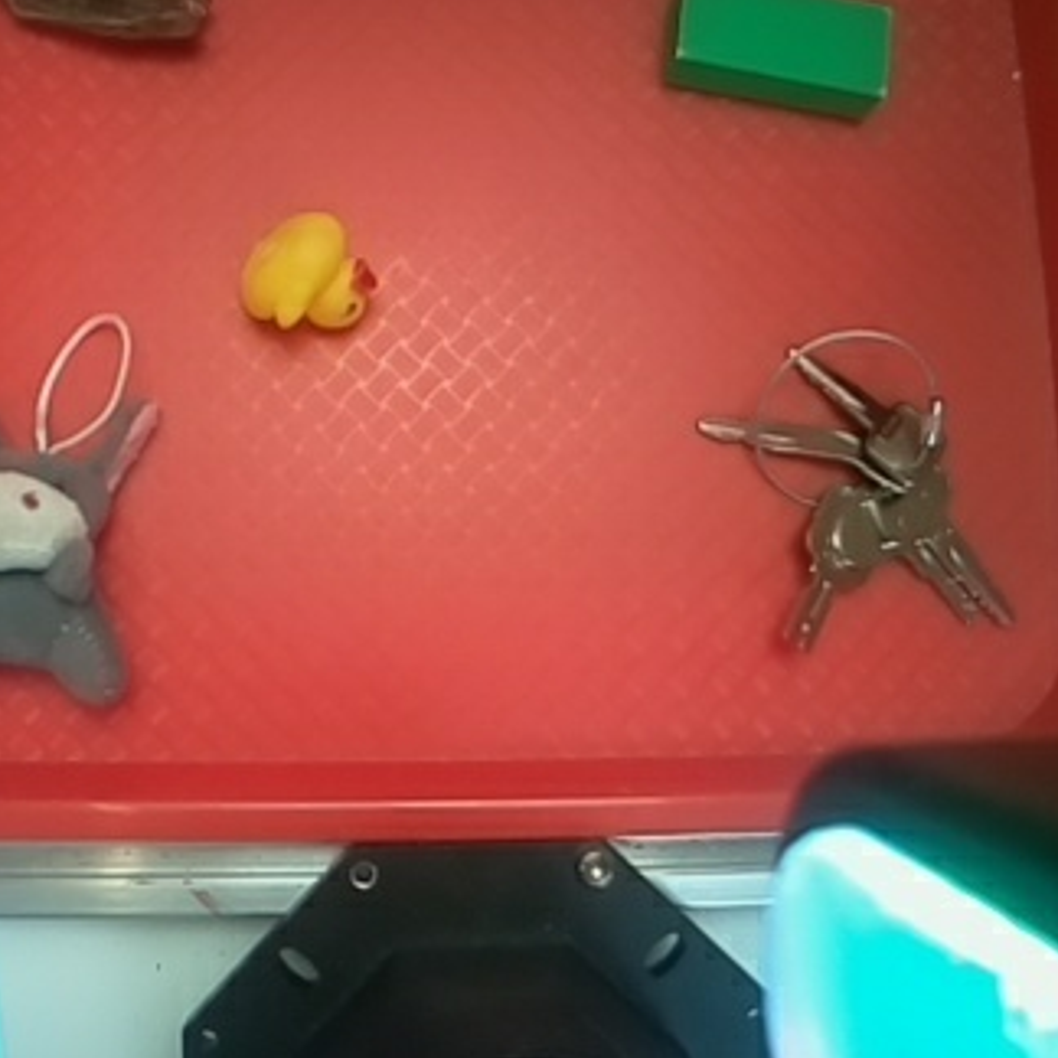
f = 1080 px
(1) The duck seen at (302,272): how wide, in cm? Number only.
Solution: 3.3
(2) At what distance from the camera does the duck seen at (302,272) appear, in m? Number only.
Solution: 0.277
